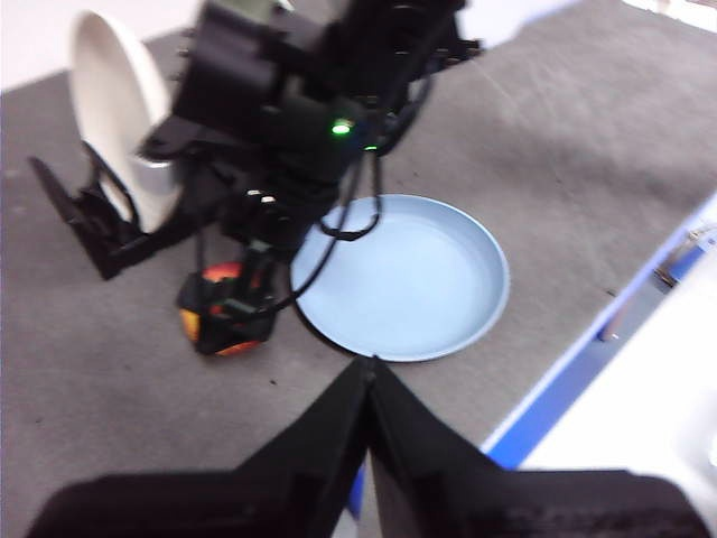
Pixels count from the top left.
Prompt: Of the spot at pixel (244, 20) and the spot at pixel (685, 321), which lies nearer to the camera?
Response: The spot at pixel (244, 20).

Prompt: Of the spot at pixel (486, 75) and the spot at pixel (66, 360), which lies nearer to the camera?
Response: The spot at pixel (66, 360).

Prompt: What's the distance from my viewpoint to the spot at pixel (179, 355)? No need to be exact.
Response: 435 mm.

Prompt: Need depth of the spot at pixel (553, 395) from the camera. No need to be exact.
Response: 420 mm.

